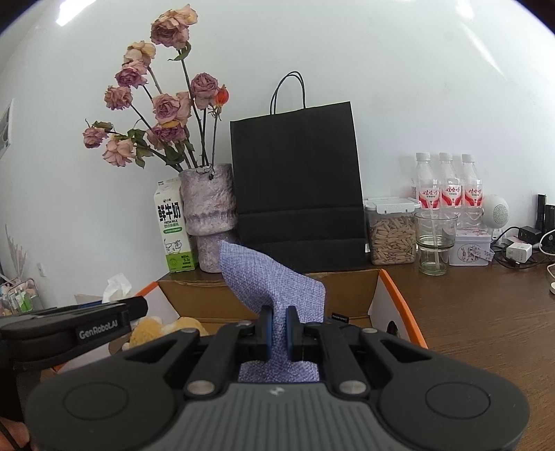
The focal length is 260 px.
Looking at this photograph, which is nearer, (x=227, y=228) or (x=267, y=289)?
(x=267, y=289)

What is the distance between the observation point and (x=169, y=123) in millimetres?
404

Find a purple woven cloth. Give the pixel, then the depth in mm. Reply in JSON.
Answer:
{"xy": [274, 281], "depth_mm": 150}

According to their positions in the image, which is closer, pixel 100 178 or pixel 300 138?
pixel 300 138

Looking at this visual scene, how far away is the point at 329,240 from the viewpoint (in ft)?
1.630

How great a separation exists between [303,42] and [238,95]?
213 mm

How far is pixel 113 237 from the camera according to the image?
0.775m

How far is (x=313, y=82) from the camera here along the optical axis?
0.505 metres

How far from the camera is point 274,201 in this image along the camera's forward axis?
50.5cm

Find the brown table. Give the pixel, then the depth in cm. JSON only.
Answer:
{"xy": [486, 312], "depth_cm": 27.1}

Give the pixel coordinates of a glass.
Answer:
(434,243)

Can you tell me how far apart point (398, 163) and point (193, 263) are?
547mm

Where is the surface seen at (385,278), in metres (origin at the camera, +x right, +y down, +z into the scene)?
(0.125, 0.033, 0.283)

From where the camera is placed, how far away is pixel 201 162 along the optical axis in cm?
51.0

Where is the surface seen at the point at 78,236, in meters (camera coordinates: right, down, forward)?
(-0.822, -0.057, 0.828)

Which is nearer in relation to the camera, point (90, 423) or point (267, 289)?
point (90, 423)

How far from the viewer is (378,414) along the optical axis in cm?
4.5

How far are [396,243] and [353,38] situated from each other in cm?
50.1

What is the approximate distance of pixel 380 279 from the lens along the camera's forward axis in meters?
0.300

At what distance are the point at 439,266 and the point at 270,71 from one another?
57.0cm
